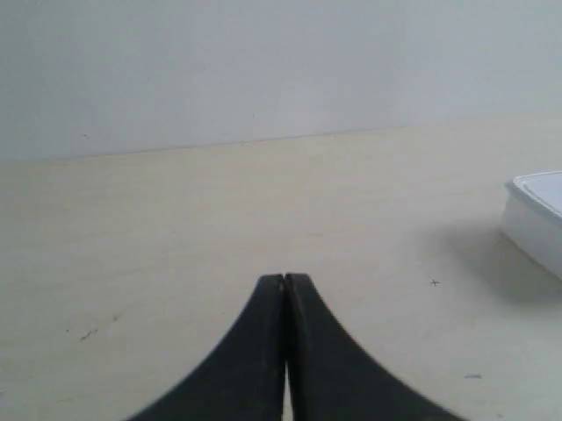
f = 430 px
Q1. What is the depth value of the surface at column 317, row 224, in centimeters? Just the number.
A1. 51.0

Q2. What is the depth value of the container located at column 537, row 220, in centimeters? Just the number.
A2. 45.7

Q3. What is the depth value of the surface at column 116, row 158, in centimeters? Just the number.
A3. 65.0

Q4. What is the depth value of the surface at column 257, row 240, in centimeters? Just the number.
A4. 47.8

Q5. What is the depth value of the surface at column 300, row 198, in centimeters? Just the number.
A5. 56.5

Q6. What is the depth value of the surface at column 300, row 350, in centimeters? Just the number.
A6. 8.0

